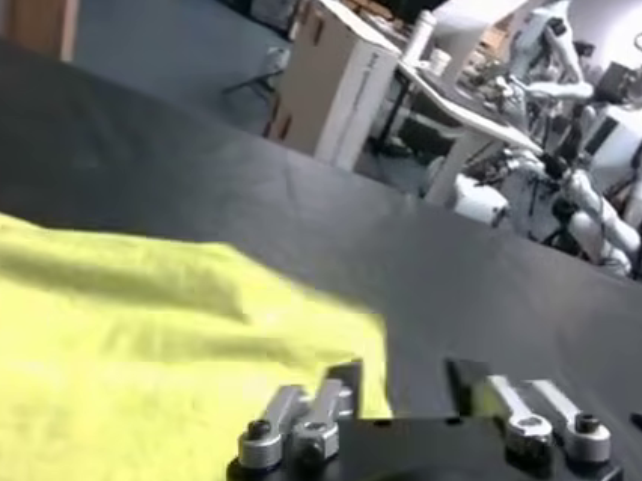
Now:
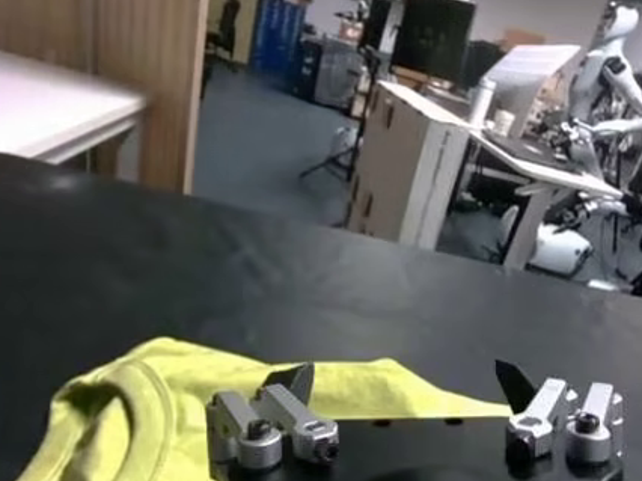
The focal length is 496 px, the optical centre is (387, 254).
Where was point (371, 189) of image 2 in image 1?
[291, 109]
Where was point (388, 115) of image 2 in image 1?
[317, 30]
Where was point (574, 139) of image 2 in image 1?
[508, 96]
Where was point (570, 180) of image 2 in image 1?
[495, 129]
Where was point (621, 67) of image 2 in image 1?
[562, 29]
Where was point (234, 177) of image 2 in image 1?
[145, 80]
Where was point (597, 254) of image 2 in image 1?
[513, 214]
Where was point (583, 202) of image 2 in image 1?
[507, 159]
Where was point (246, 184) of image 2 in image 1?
[158, 90]
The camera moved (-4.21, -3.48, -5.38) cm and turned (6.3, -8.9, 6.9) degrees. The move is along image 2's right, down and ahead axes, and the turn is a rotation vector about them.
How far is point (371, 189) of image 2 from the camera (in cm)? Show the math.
In image 1: (291, 109)
Lens distortion: small
With the camera's turn undone = (291, 109) rotated by (-6.3, 8.9, -6.9) degrees = (358, 176)
Disparity in x = 358 - 371 = -13 px
Pixels from centre = 358 - 387 = -29 px
Depth = (focal length * move right - pixels from centre * move ahead) / disparity = (496 * (-4.21) - (-29) * (-5.38)) / (-13) = (-2088.16 - 156.02) / (-13) = -2244.18 / (-13) = 172.6 cm
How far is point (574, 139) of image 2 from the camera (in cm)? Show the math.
In image 1: (508, 96)
Lens distortion: small
With the camera's turn undone = (508, 96) rotated by (-6.3, 8.9, -6.9) degrees = (571, 130)
Disparity in y = 130 - 139 = -9 px, too small to triangulate
Depth by eye: about 272.6 cm
